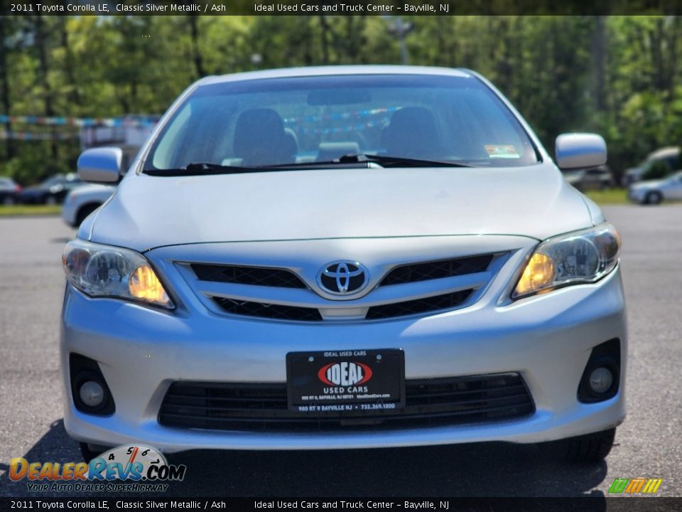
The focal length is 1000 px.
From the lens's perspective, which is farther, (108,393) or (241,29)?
(241,29)

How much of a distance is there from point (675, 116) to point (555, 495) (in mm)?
54695

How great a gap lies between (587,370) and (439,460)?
0.79m

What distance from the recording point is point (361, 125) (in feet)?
14.4

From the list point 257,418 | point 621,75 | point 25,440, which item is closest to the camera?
point 257,418

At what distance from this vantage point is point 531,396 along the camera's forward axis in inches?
118

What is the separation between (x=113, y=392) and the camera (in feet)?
10.0

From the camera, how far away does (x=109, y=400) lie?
10.1 feet

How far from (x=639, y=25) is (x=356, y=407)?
60.2m

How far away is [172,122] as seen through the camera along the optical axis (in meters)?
4.37

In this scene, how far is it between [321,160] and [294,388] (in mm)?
1399

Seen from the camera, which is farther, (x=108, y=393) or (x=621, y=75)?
(x=621, y=75)

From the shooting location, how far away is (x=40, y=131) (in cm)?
5859

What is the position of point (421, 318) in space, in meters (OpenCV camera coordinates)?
(0.24, 0.18, 2.93)

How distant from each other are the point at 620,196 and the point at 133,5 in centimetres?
2386

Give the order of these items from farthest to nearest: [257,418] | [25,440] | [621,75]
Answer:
1. [621,75]
2. [25,440]
3. [257,418]

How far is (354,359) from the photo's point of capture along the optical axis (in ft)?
9.45

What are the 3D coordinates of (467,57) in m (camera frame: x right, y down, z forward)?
(7.66, -11.95, 60.25)

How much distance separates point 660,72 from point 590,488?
62327 millimetres

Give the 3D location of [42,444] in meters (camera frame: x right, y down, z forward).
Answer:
(-1.17, 0.74, 3.92)

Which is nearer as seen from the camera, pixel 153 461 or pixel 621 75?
pixel 153 461

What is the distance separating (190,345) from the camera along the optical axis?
2924mm

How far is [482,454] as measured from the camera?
3.70m
